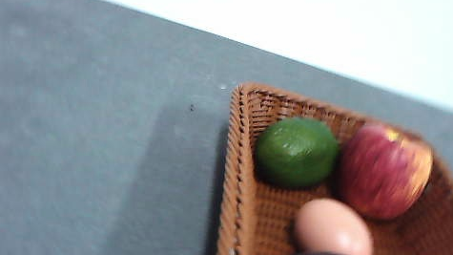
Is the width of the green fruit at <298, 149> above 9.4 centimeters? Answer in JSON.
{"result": false}
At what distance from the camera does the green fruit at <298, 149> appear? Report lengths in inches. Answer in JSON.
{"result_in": 13.3}
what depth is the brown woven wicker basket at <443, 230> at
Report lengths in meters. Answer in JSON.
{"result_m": 0.337}
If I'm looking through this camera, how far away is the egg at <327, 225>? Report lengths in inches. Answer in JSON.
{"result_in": 11.2}
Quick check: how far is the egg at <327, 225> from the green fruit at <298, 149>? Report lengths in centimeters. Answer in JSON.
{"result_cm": 7.6}
